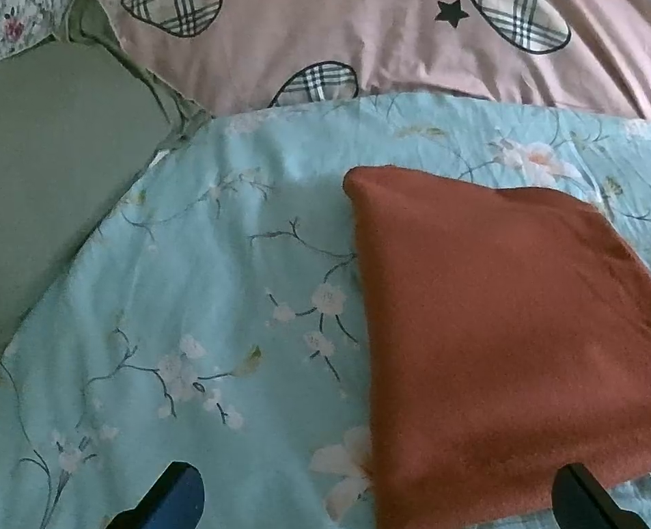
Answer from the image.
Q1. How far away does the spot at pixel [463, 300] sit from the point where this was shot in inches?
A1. 9.7 in

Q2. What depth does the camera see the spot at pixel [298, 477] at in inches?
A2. 8.0 in

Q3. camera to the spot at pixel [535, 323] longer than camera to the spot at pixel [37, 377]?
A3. nope

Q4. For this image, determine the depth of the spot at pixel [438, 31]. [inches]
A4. 20.8 in

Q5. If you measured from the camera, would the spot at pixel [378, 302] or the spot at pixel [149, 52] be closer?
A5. the spot at pixel [378, 302]

